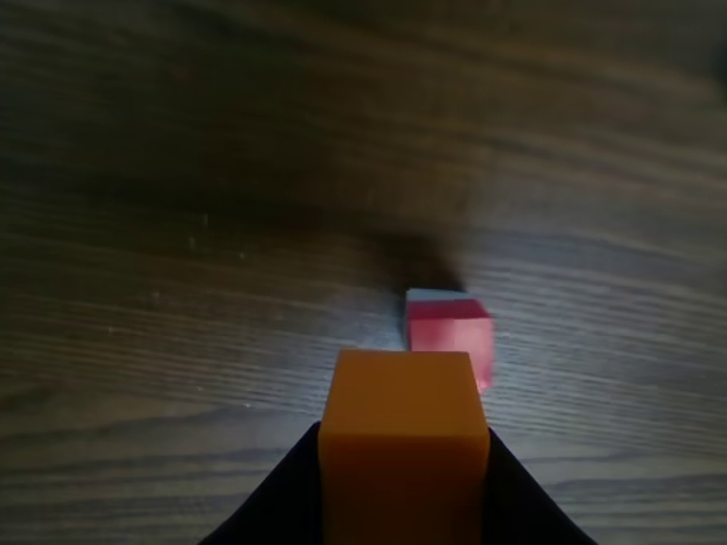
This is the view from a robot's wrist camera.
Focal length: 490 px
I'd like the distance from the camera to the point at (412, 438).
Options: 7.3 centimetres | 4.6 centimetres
7.3 centimetres
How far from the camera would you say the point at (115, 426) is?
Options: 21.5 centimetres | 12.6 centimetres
21.5 centimetres
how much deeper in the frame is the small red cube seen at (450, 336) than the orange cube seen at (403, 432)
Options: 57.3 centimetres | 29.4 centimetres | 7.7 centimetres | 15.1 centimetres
7.7 centimetres
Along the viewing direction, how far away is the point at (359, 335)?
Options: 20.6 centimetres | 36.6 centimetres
20.6 centimetres
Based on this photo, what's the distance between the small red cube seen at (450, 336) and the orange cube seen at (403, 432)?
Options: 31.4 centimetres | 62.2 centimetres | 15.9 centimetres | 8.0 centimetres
8.0 centimetres
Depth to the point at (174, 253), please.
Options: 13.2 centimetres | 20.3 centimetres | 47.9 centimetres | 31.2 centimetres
20.3 centimetres
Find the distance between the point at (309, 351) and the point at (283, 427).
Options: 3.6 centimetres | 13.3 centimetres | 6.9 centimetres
3.6 centimetres
